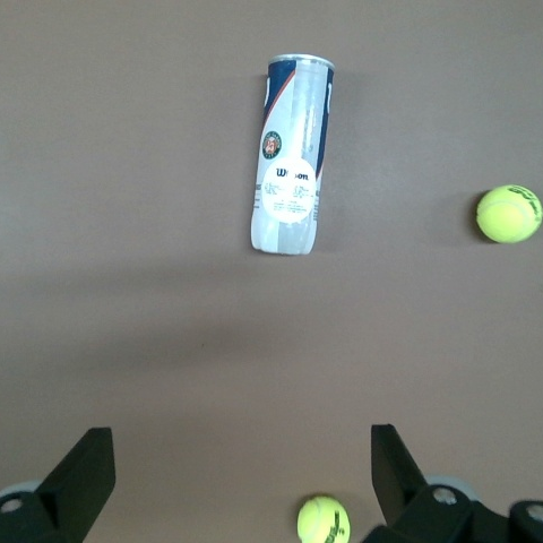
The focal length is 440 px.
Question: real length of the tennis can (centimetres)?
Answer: About 21.2 cm

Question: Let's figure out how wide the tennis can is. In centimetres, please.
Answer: About 7.0 cm

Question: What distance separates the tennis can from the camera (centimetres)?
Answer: About 47.1 cm

